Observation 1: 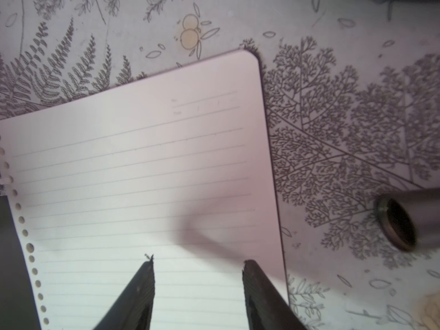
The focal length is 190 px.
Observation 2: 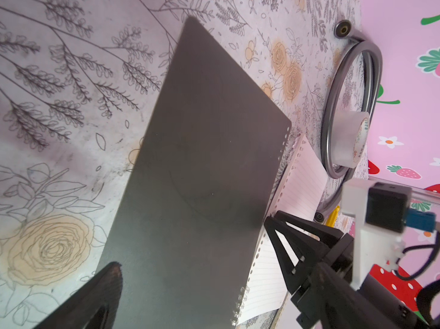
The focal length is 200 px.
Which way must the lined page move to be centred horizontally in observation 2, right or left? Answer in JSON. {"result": "left"}
